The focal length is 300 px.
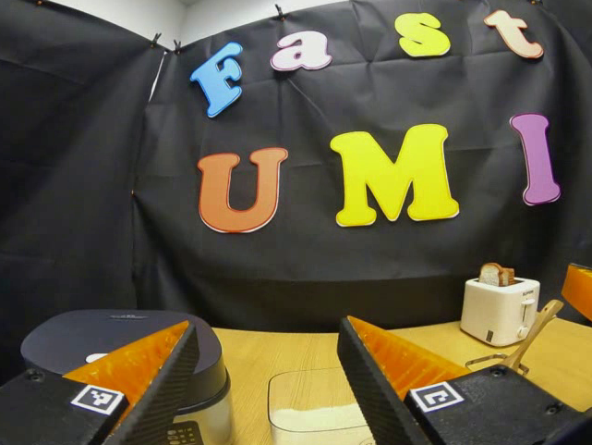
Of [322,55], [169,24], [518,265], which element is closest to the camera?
[518,265]

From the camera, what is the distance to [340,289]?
747mm

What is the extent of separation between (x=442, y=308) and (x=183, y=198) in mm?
890

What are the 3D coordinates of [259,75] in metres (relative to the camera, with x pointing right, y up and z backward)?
(-0.125, 0.592, -0.913)

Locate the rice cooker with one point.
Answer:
[119, 331]

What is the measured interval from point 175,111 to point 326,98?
617mm

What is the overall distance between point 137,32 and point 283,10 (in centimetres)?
70.7

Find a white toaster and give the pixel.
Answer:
[499, 310]

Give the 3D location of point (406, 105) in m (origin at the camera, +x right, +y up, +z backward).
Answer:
(0.316, 0.359, -0.714)

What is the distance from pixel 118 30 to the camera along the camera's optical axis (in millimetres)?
839

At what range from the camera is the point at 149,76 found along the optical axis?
1.030 metres

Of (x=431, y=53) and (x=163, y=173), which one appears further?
(x=163, y=173)

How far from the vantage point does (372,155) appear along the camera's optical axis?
741 millimetres

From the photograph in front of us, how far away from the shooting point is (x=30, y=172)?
0.635m

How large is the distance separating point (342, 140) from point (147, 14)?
162.1cm

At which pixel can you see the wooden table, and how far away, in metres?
(276, 355), 0.625 metres

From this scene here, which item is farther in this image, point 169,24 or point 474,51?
point 169,24

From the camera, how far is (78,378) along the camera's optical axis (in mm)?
74

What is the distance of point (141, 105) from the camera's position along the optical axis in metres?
1.013

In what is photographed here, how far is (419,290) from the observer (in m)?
0.699
